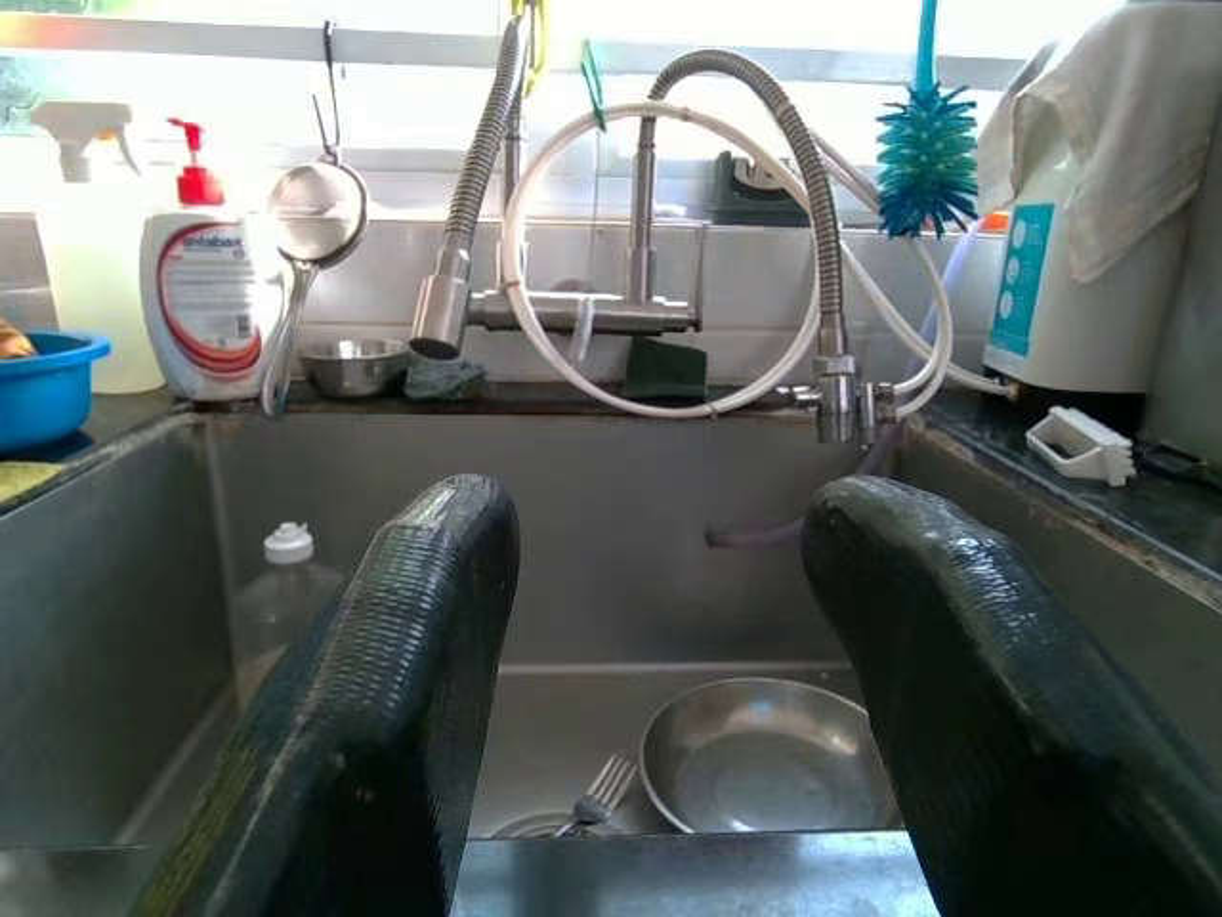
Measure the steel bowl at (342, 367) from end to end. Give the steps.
Physical span ≈ 7.0 cm
Endpoints: (304, 367), (405, 367)
Span in the image = 405 - 304 = 101 px
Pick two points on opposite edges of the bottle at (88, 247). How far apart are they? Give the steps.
Physical span ≈ 6.9 cm
Endpoints: (44, 252), (139, 242)
Span in the image = sqrt((139 - 44)^2 + (252 - 242)^2) = 96 px
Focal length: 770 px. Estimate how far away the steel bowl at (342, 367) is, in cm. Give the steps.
Distance = focal length * physical span / span in the image = 770 * 7.0 / 101 = 53.4 cm
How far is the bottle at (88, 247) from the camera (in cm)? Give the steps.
Distance = focal length * physical span / span in the image = 770 * 6.9 / 96 = 55.3 cm
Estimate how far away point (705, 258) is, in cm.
58.7
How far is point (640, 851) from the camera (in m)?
0.164
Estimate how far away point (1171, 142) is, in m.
0.449
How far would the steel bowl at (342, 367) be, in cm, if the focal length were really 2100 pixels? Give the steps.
Distance = focal length * physical span / span in the image = 2100 * 7.0 / 101 = 145.5 cm
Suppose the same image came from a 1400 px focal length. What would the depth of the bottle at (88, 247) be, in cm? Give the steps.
Distance = focal length * physical span / span in the image = 1400 * 6.9 / 96 = 100.6 cm
